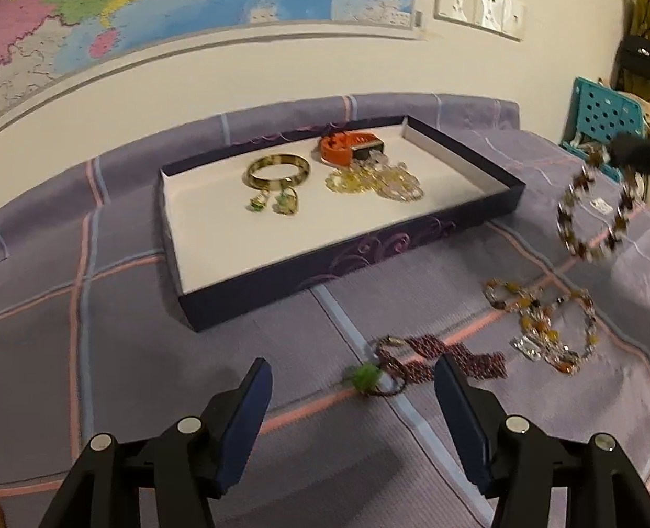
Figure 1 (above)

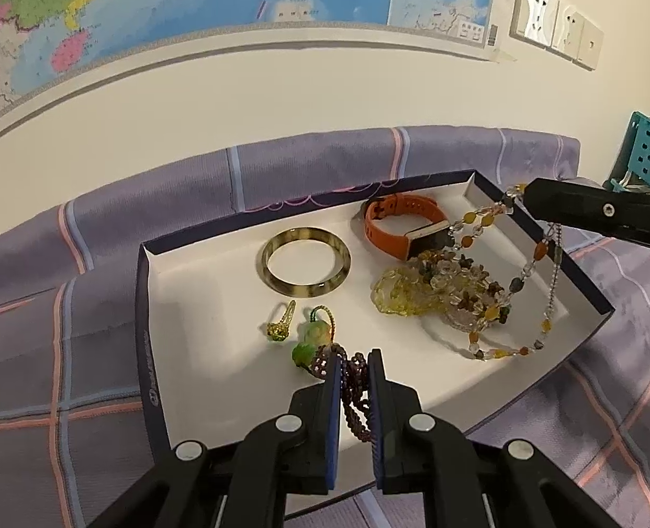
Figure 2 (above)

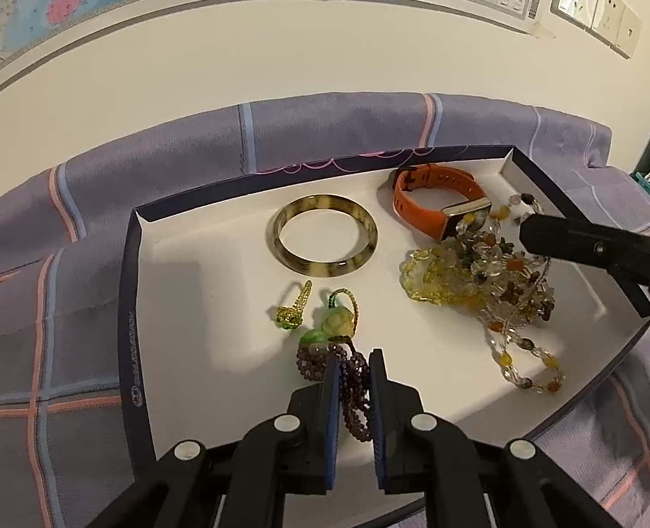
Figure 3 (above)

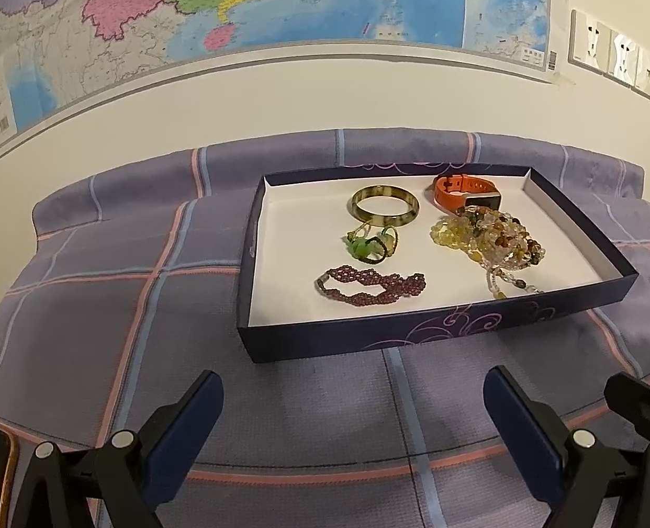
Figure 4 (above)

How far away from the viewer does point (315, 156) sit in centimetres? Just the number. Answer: 36.1
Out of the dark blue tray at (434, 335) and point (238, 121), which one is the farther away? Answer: point (238, 121)
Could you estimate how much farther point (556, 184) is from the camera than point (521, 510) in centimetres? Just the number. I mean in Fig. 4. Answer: 28.7
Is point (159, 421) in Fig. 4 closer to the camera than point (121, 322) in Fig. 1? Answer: Yes
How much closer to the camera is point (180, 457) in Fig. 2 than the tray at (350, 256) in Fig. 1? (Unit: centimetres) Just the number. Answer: 13.6
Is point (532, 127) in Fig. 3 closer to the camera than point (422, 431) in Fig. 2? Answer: No
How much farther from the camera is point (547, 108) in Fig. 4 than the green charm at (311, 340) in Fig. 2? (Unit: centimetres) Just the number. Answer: 16.3
